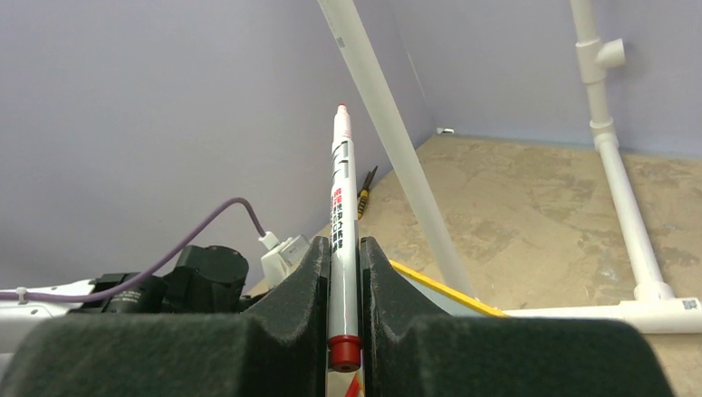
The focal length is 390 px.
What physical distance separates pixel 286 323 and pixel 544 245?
55.9cm

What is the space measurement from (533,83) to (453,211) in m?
0.282

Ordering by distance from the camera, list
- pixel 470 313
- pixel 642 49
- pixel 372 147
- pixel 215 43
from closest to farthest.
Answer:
pixel 470 313 → pixel 642 49 → pixel 215 43 → pixel 372 147

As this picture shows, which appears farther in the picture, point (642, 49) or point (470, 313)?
point (642, 49)

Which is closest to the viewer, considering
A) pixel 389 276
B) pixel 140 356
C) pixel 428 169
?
pixel 140 356

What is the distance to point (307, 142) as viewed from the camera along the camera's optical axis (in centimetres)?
84.2

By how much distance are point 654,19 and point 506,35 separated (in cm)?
23.2

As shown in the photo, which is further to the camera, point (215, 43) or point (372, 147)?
point (372, 147)

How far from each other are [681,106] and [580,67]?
0.146 metres

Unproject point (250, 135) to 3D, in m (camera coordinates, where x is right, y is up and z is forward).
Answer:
(-0.197, 0.124, 0.774)

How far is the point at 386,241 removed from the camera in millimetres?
730

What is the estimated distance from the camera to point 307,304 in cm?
8.8

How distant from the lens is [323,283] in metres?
0.108

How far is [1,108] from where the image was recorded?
22.48 inches

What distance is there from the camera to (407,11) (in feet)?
2.798

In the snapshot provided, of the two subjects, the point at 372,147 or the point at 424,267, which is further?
the point at 372,147

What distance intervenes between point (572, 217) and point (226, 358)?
63.3 centimetres

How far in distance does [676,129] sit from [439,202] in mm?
375

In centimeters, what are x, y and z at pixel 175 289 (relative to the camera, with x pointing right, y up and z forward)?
(-16.8, -8.7, 37.2)

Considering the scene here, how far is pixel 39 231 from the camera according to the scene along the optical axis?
2.050 ft

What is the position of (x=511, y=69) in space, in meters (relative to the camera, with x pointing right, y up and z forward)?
(0.304, 0.245, 0.745)

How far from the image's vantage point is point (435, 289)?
30.1cm

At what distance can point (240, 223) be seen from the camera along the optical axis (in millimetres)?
794
